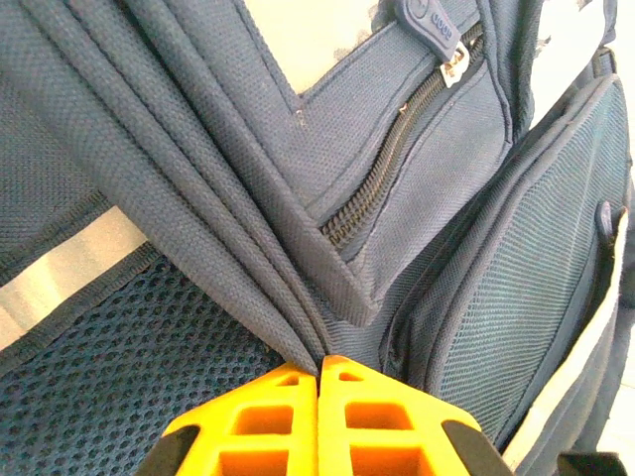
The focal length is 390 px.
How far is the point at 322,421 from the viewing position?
64 millimetres

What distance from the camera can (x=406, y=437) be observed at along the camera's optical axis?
60mm

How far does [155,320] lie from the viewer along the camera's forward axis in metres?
0.101

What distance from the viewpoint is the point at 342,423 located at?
2.50 inches

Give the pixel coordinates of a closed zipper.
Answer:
(382, 169)

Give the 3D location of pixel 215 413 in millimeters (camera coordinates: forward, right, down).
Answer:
(68, -17, 31)

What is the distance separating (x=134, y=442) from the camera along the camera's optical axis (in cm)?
10.1

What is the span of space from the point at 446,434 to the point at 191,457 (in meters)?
0.038

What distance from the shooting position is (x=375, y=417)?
0.073 meters

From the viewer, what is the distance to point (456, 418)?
0.210 feet

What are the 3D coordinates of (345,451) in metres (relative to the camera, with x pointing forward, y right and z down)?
(0.057, 0.005, 0.031)

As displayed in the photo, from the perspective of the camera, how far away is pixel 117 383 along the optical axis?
0.096 m
